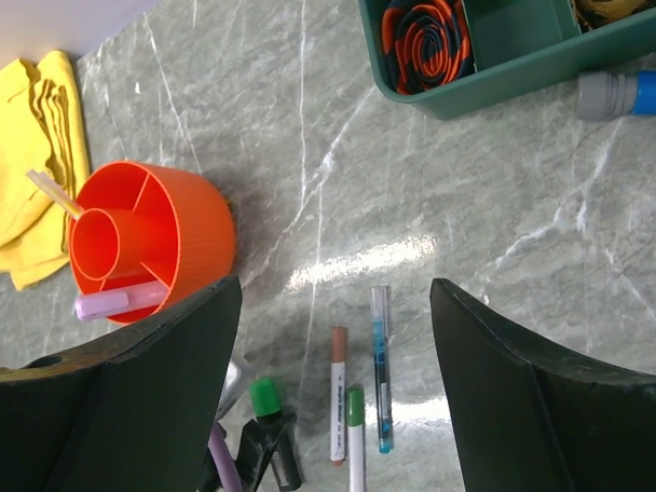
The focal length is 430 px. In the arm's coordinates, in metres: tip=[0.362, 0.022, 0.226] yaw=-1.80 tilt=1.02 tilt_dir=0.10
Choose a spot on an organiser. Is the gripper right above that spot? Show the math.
Organiser: pixel (537, 39)
Spot straight below the gripper: (468, 271)
Offset right in the image ≈ 0.058 m
Offset up in the image ≈ 0.176 m
Image right, in the arm's axes = (cos(yaw), sin(yaw)) = (cos(-1.80), sin(-1.80)) = (-0.227, -0.974)
Image up, in the arm's axes = (-sin(yaw), cos(yaw)) = (0.974, -0.227)
Move = offset right · image right + offset up · image up = 0.058 · (-0.227, -0.974) + 0.176 · (0.974, -0.227) = (0.158, -0.096) m
New position = tip + move = (0.362, 0.022) + (0.158, -0.096) = (0.520, -0.074) m
Distance to move = √(0.158² + (-0.096)²) = 0.185 m
Lined up (within 0.02 m)? 0.185 ≥ 0.02, so no
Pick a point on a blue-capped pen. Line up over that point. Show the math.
Blue-capped pen: pixel (379, 292)
Spot straight below the gripper: (468, 271)
Offset right in the image ≈ -0.074 m
Offset up in the image ≈ -0.019 m
Image right, in the arm's axes = (cos(yaw), sin(yaw)) = (cos(-1.80), sin(-1.80)) = (-0.227, -0.974)
Image up, in the arm's axes = (-sin(yaw), cos(yaw)) = (0.974, -0.227)
Move = offset right · image right + offset up · image up = -0.074 · (-0.227, -0.974) + (-0.019) · (0.974, -0.227) = (-0.002, 0.076) m
New position = tip + move = (0.362, 0.022) + (-0.002, 0.076) = (0.360, 0.098) m
Distance to move = √((-0.002)² + 0.076²) = 0.076 m
Lined up before moving (within 0.02 m)? 0.076 ≥ 0.02, so no
